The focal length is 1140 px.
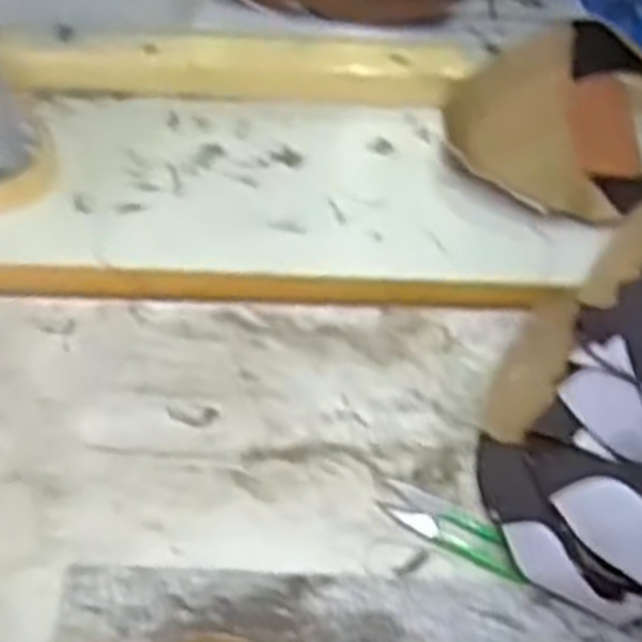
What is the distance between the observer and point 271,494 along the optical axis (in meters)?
0.737

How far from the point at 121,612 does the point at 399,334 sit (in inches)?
10.75

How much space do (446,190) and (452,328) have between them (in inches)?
4.41

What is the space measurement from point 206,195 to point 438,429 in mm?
256

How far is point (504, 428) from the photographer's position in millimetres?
721

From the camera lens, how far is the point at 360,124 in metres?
0.903

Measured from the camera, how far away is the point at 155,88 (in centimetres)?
92.7

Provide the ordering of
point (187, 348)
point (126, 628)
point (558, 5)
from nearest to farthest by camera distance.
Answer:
point (126, 628)
point (187, 348)
point (558, 5)

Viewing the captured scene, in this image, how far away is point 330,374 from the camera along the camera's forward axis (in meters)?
0.782

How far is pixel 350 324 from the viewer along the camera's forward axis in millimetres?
812

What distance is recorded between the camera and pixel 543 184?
0.848 meters

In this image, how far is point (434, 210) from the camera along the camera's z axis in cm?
84.7

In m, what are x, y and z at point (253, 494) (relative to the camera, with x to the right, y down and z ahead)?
(-0.043, 0.112, 0.737)

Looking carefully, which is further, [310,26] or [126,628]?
[310,26]

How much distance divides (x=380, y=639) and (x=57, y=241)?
1.227 ft

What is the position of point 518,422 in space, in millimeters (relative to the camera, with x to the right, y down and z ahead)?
(125, 64, 715)

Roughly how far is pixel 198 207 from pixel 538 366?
0.287 meters

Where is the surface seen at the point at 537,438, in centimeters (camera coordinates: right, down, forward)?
(12.8, 7.0, 66.3)

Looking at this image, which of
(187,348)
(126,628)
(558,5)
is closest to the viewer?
(126,628)

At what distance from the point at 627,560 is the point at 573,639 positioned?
0.237 ft

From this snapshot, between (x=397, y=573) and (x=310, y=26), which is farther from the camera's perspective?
(x=310, y=26)

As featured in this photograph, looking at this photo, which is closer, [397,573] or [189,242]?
[397,573]

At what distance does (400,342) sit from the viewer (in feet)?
2.637
